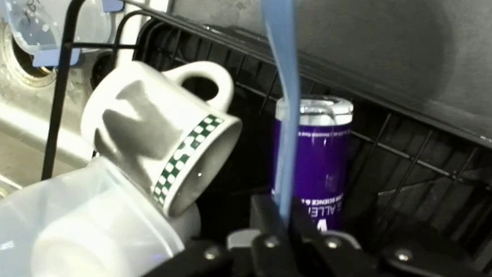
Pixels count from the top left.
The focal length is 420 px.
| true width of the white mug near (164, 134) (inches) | 3.8 |
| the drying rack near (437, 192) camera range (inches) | 11.5 |
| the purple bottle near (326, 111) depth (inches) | 9.8 |
